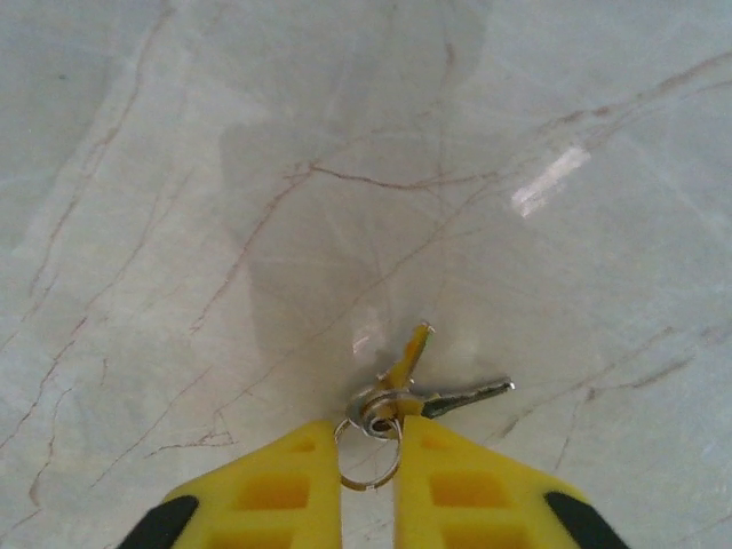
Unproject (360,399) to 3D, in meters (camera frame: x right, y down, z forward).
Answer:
(0.000, 0.024, 0.089)

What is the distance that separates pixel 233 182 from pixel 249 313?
24 millimetres

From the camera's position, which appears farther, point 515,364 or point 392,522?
point 392,522

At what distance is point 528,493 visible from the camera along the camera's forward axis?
0.208ft

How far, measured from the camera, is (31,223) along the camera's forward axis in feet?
0.23

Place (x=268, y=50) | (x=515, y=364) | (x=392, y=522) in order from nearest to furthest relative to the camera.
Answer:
(x=268, y=50) → (x=515, y=364) → (x=392, y=522)

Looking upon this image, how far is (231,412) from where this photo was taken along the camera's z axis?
9.1 centimetres

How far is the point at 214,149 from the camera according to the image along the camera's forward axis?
64 millimetres

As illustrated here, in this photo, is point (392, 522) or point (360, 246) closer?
point (360, 246)

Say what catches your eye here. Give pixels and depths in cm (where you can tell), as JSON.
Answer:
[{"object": "ring", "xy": [368, 487]}, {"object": "marbled tabletop", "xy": [229, 172], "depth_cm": 6.5}]

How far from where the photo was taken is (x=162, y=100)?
0.198 ft

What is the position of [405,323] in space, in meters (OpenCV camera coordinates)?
(0.008, 0.008, 0.079)

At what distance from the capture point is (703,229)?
0.227 ft

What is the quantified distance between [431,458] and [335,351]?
2.5 centimetres

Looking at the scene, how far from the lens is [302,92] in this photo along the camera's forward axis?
0.195ft

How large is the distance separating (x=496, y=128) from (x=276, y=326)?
48 mm

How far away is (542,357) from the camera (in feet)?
0.27

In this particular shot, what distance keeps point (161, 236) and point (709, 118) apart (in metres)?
0.08
